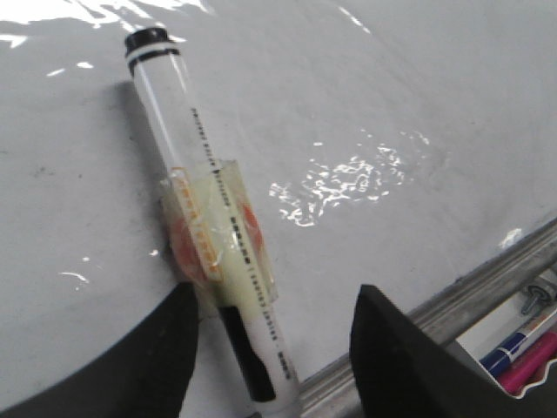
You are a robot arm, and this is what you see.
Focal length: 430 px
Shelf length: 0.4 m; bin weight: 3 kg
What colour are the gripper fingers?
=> Black
In gripper-forward terms, how far away is the grey rail at <487, 274> from the tips, in centimetres?
=> 9.2 cm
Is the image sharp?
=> It is a little soft and grainy, with bright glare on the shiny grey surface.
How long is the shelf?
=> 0.4 m
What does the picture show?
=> A clear tube with a dark end and a dark band lies on a shiny grey surface, with two black gripper fingers at the bottom edge and some colourful items at the lower right.
Relative to my fingertips, how far to the side is the grey rail at <487, 274>, in centimetres?
=> right: 10.8 cm
